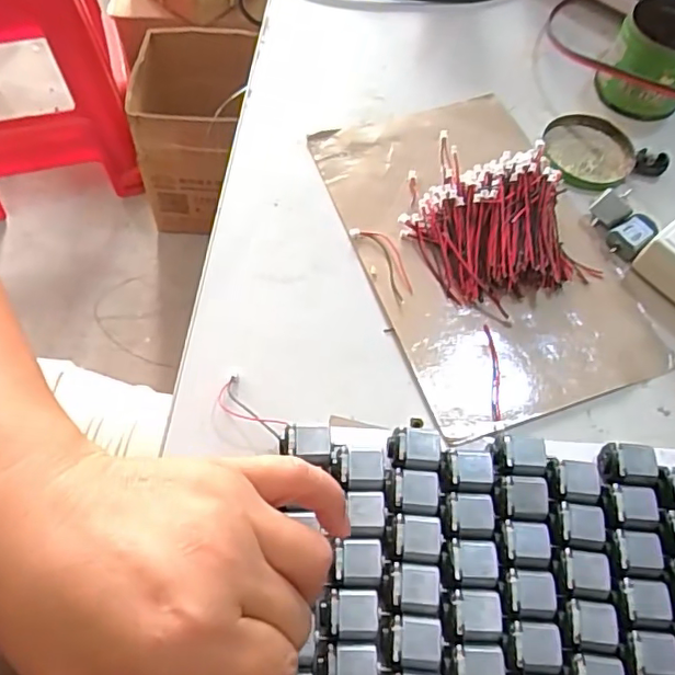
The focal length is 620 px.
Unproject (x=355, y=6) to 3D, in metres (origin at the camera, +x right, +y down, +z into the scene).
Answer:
(0.013, -0.238, 0.442)

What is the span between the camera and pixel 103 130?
1180 mm

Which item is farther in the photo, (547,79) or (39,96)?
(39,96)

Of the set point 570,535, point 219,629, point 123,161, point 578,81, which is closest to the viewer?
point 219,629

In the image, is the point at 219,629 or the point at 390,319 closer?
the point at 219,629

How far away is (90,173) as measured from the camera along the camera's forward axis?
4.146 feet

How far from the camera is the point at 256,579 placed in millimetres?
197

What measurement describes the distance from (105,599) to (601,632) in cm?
19.2

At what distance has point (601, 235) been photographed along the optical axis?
359 millimetres

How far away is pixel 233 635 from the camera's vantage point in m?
0.18

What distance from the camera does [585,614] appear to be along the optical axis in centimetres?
25.0

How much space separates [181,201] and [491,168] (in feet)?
3.09

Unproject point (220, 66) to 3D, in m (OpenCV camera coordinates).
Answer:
(-0.226, -0.525, 1.193)

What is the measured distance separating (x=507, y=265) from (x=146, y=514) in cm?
22.0

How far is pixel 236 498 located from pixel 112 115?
1133 mm

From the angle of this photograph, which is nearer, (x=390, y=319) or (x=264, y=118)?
(x=390, y=319)

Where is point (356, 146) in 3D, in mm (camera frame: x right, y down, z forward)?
(12, -118, 380)

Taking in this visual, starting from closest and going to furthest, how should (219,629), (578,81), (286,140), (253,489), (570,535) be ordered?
(219,629), (253,489), (570,535), (286,140), (578,81)

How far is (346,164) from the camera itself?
0.37 m

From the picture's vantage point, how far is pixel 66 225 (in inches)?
49.62

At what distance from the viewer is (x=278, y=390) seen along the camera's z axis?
302mm

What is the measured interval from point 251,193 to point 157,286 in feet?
3.06

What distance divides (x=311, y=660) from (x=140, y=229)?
1.17 meters
